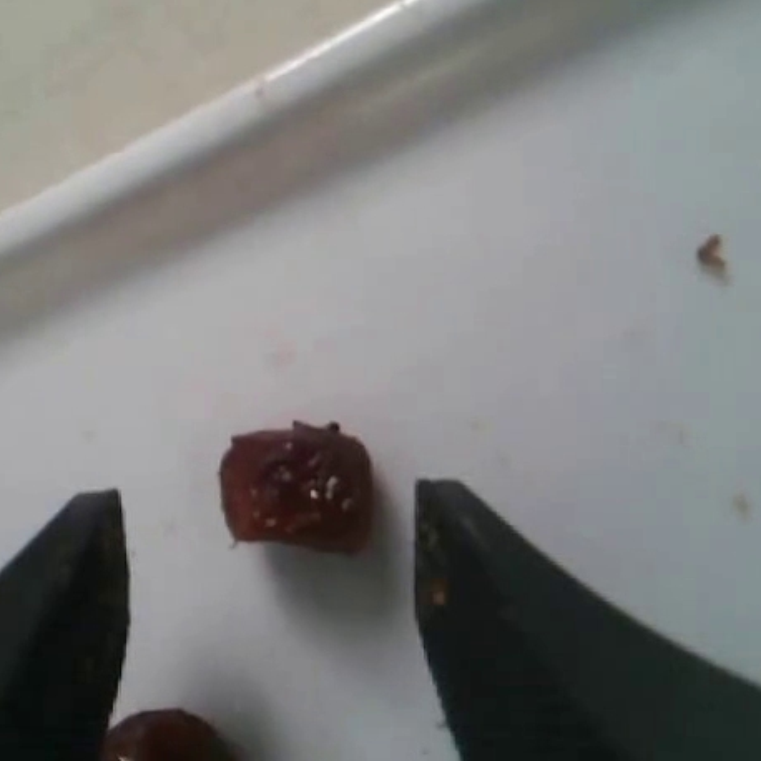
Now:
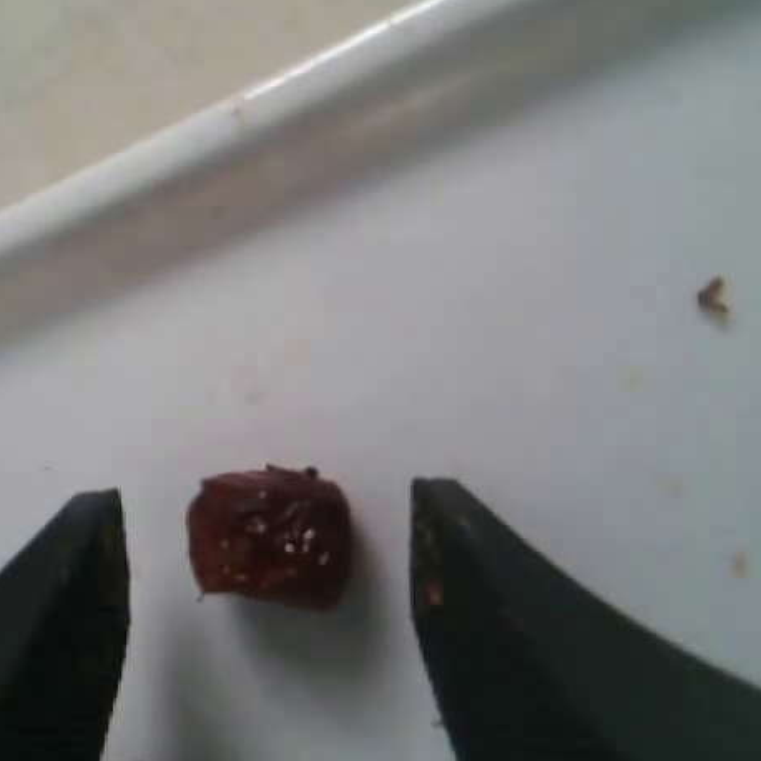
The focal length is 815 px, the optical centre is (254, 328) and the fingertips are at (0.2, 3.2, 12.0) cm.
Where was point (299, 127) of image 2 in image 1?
[318, 105]
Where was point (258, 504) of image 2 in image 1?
[284, 454]
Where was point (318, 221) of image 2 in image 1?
[335, 196]
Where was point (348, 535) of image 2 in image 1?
[368, 485]
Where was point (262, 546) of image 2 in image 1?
[288, 492]
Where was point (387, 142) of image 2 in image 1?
[400, 116]
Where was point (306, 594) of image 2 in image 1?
[330, 538]
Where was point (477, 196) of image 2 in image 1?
[485, 167]
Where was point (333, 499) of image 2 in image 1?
[354, 451]
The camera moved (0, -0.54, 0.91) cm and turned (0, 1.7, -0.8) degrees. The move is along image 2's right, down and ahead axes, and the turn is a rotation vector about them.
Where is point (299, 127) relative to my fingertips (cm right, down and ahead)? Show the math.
In image 1: (318, 105)
Lens distortion: small, but there's too little parallax to triangulate reliably
Depth ≈ 12.4 cm
Right of the camera = (x - centre x) × depth / focal length = (299 - 254) × 12.4 / 815 = 0.7 cm
Down from the camera = (y - centre y) × depth / focal length = (127 - 328) × 12.4 / 815 = -3.1 cm
Offset = (right, down, depth) - fingertips = (0.7, -3.1, 12.4) - (0.2, 3.2, 12.0) = (0.5, -6.3, 0.4) cm
Between the fingers? no
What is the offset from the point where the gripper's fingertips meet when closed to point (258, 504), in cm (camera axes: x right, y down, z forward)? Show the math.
In image 1: (284, 454)
Lens distortion: small
Corrected for the turn = (284, 454) rotated by (0, -1.7, 0.8) degrees = (258, 454)
Parallax in y = 454 - 504 = -50 px
Pixels from centre = 454 - 328 = 126 px
Depth = (focal length × move down - pixels from centre × move ahead) / parallax = (815 × (-0.54) - 126 × 0.91) / (-50) = (-440.1 - 114.66) / (-50) = -554.76 / (-50) = 11.1 cm
Right of the camera = (x - centre x) × depth / focal length = (258 - 254) × 11.1 / 815 = 0.1 cm
Down from the camera = (y - centre y) × depth / focal length = (504 - 328) × 11.1 / 815 = 2.4 cm
Offset = (right, down, depth) - fingertips = (0.1, 2.4, 11.1) - (0.2, 3.2, 12.0) = (-0.1, -0.8, -0.9) cm
Between the fingers? maybe
